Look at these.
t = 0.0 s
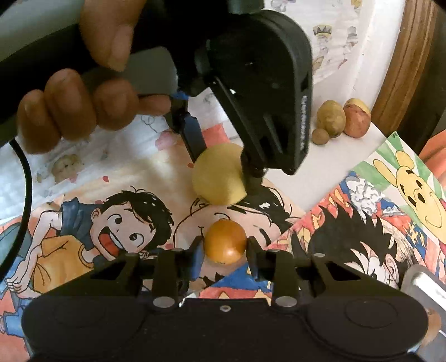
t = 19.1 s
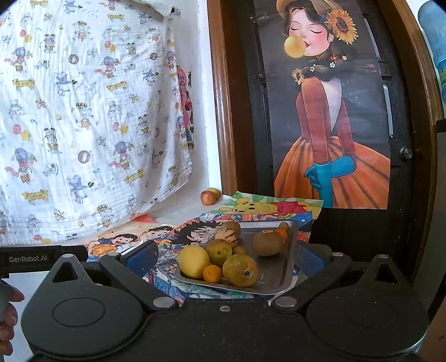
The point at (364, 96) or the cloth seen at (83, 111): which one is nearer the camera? The cloth seen at (83, 111)
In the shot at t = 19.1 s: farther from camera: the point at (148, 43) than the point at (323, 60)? No
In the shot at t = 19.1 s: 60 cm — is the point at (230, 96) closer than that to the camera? No
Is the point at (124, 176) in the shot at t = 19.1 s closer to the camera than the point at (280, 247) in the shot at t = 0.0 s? No
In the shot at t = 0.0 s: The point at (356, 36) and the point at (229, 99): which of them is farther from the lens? The point at (356, 36)
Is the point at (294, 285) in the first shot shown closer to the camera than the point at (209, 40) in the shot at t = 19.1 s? Yes
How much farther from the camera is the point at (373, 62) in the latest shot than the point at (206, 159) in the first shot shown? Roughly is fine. 48 cm
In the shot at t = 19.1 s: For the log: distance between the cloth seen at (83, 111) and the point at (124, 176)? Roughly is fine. 23 cm
